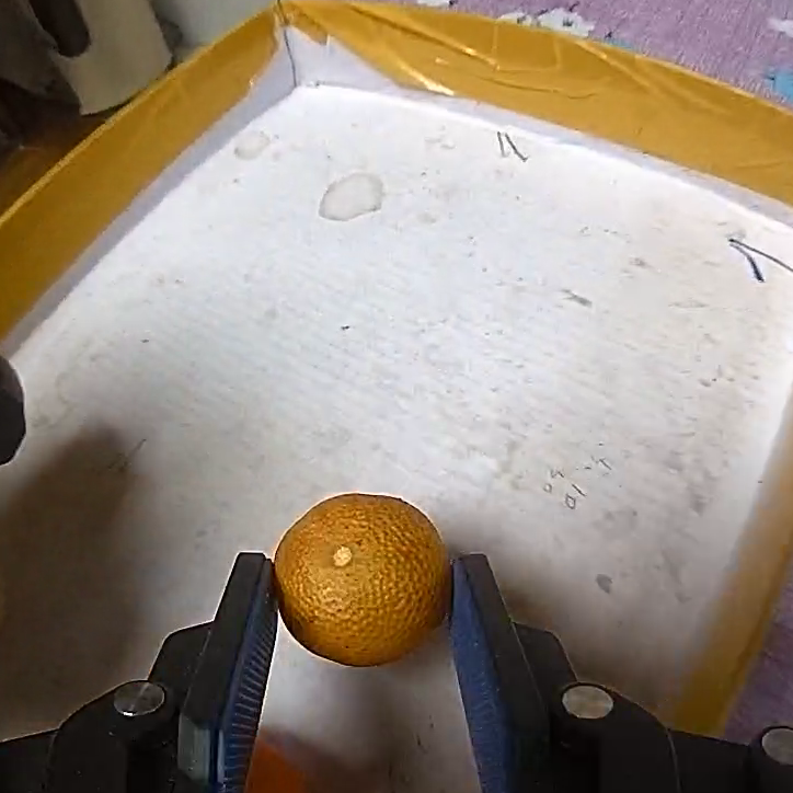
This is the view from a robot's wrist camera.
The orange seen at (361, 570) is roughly 3.0 centimeters across.
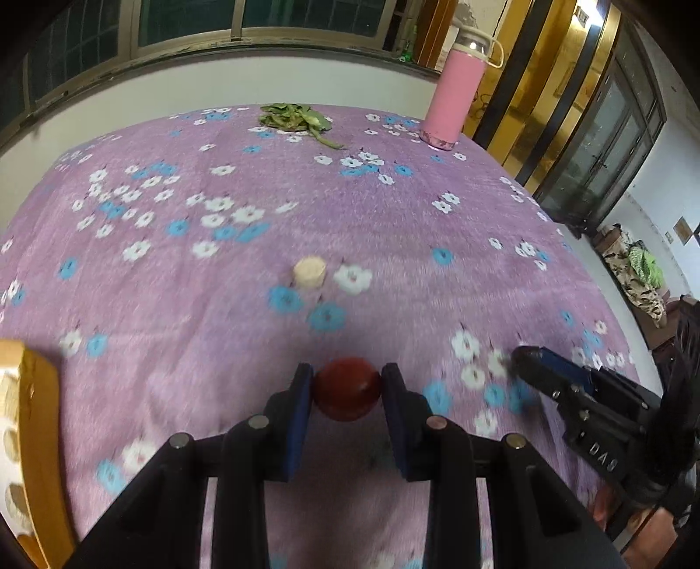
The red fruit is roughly 2.8 centimeters across.
